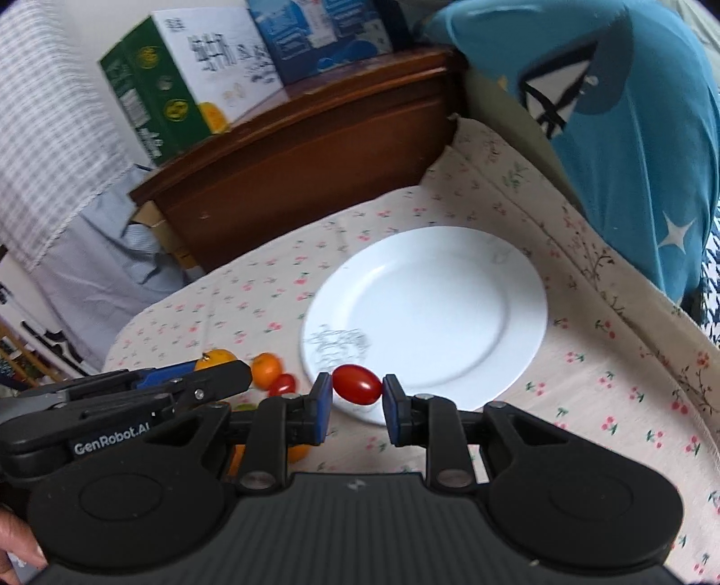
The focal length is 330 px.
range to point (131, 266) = 0.592 m
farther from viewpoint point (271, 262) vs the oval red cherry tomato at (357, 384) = point (271, 262)
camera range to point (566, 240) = 0.209 m
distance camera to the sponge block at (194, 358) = sponge block not found
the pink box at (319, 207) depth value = not in the image
